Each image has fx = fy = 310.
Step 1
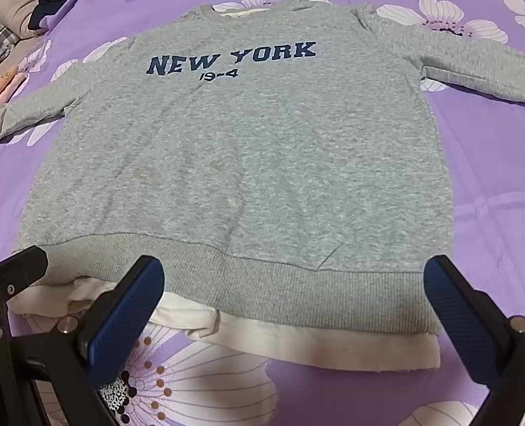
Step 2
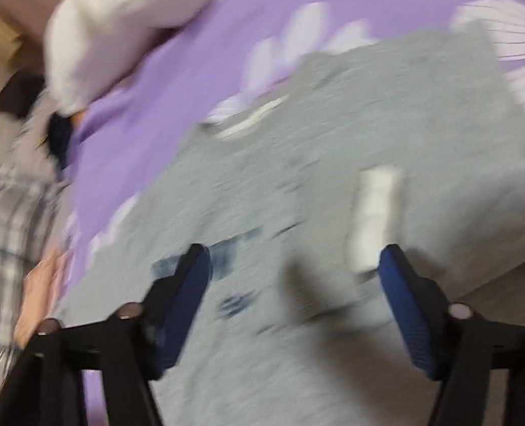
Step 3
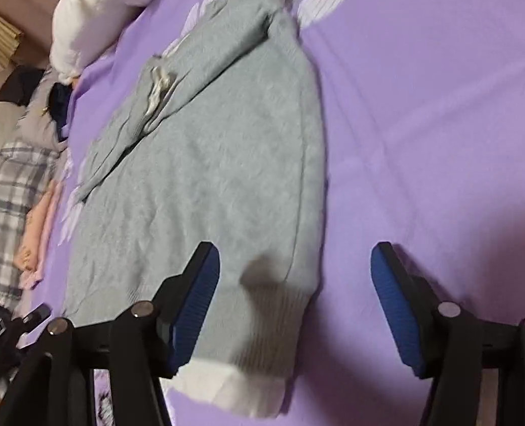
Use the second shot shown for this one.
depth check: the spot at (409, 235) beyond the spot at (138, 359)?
Yes.
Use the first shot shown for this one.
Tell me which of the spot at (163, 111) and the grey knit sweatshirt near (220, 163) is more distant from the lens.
spot at (163, 111)
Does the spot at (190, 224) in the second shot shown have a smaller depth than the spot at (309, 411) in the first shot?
No.
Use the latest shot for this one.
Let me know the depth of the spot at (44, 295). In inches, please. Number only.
20.5
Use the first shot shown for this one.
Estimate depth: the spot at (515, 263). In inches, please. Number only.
6.6
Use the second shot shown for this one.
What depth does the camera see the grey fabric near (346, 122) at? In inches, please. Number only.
9.1
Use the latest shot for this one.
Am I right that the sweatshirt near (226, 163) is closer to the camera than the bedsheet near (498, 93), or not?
No.
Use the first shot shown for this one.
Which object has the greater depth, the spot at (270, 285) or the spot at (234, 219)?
spot at (234, 219)
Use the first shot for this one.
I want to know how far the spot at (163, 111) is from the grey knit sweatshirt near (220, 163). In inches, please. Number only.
4.3
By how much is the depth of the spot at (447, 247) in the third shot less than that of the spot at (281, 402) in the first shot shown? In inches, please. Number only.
2.6
